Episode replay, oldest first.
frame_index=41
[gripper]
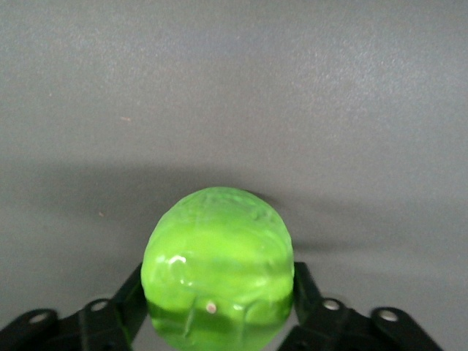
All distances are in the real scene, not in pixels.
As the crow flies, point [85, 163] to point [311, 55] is 15 centimeters.
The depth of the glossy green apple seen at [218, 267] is 11 centimeters.
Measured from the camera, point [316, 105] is 17 centimeters away.
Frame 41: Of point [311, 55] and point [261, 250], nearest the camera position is point [261, 250].
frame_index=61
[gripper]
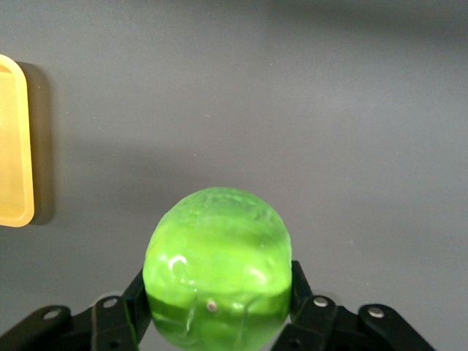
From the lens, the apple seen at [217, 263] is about 11 centimeters away.
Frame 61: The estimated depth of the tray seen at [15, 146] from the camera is 45 centimeters.
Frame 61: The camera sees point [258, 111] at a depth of 42 centimeters.
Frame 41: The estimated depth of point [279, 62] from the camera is 16 centimeters.
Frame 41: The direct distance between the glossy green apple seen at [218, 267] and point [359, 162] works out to 11 centimeters.
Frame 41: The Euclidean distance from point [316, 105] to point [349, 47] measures 4 centimeters.
